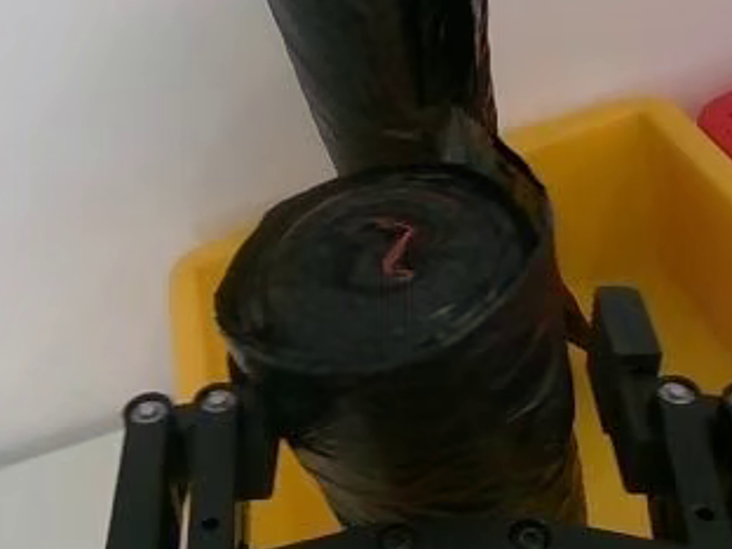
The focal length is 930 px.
Compute the depth of the bag at (374,3) in camera coordinates. Round it.
About 21 cm.
Of the two, the spot at pixel (177,449) and the spot at pixel (533,125), which one is farther back?
My answer is the spot at pixel (533,125).
Is the spot at pixel (622,104) nearer the camera than the spot at pixel (648,418), or is it the reverse?
Closer: the spot at pixel (648,418)
What distance is the spot at pixel (456,446) from the camera at? Round it.
That's 14 cm.
How far into the scene is the spot at pixel (48,228), counting from the camera? Round it.
It's 30 cm away.
How far is the spot at pixel (721,477) from me, looking through this camera? Round it.
Its depth is about 14 cm.
Next, the distance between the spot at pixel (177,449) and the spot at pixel (721,477). Round it.
Around 9 cm, point to point.
